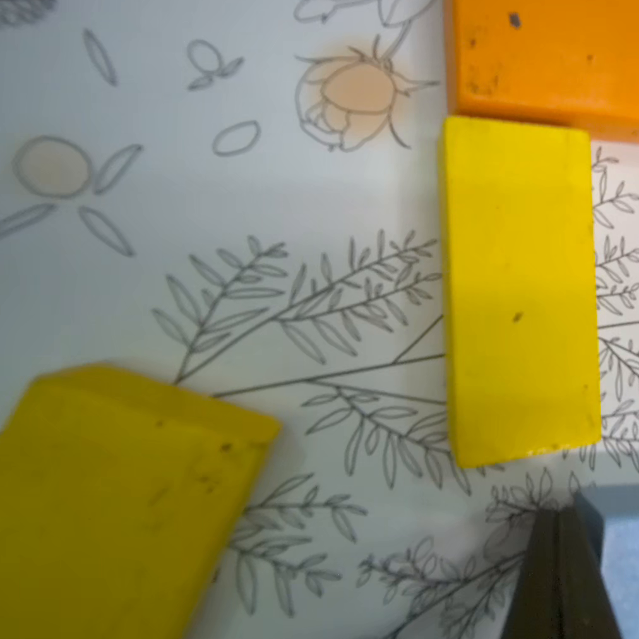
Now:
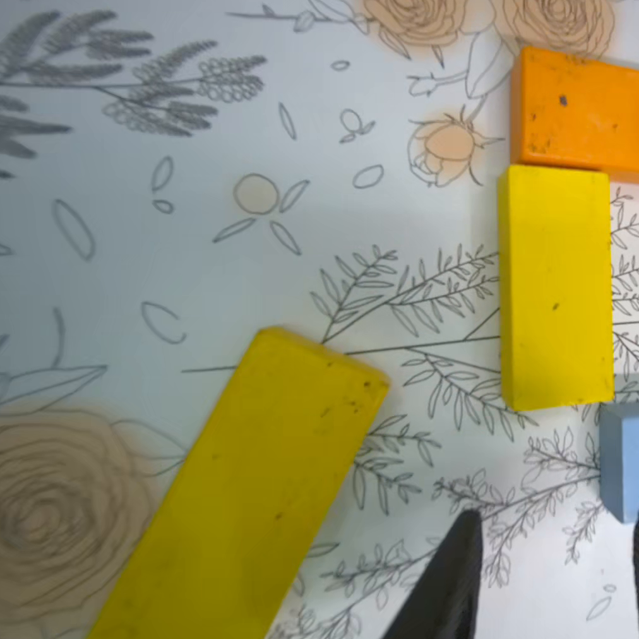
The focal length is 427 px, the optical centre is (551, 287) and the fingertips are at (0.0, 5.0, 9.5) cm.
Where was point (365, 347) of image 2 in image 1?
[245, 384]
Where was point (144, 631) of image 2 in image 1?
out of view
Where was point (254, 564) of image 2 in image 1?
out of view
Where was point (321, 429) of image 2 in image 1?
[152, 523]
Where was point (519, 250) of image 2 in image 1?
[463, 237]
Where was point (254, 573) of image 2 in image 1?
out of view
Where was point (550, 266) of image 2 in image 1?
[508, 257]
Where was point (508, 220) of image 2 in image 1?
[447, 195]
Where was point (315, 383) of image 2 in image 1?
[138, 453]
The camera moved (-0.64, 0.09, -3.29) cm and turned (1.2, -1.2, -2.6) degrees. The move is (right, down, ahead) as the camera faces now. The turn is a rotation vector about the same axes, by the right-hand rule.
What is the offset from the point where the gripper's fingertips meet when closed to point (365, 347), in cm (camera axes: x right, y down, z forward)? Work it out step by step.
Same point in image 1: (245, 384)
Lens distortion: small
Without the rotation = (245, 384) rotated by (-1.2, 1.2, 2.6) degrees = (253, 378)
Parallax in x = 253 - 365 = -112 px
Pixels from centre = 253 - 551 = -298 px
Depth = (focal length * move right - pixels from centre * move ahead) / parallax = (427 * (-0.64) - (-298) * (-3.29)) / (-112) = (-273.28 - 980.42) / (-112) = -1253.7 / (-112) = 11.2 cm
Right of the camera = (x - centre x) * depth / focal length = (365 - 551) * 11.2 / 427 = -4.9 cm
Down from the camera = (y - centre y) * depth / focal length = (347 - 287) * 11.2 / 427 = 1.6 cm
From the fingertips = (right, down, depth) - fingertips = (-4.9, 1.6, 11.2) - (0.0, 5.0, 9.5) = (-4.9, -3.4, 1.7) cm
Would the fingertips close on that exact spot? no
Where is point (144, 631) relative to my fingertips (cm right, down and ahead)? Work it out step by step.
Same point in image 1: out of view, so can't triangulate
Depth by eye: about 8.4 cm
Right of the camera: about -8.0 cm
Down from the camera: about 6.3 cm
From the fingertips = (right, down, depth) - fingertips = (-8.0, 6.3, 8.4) - (0.0, 5.0, 9.5) = (-8.0, 1.3, -1.1) cm
Would the fingertips close on that exact spot? no
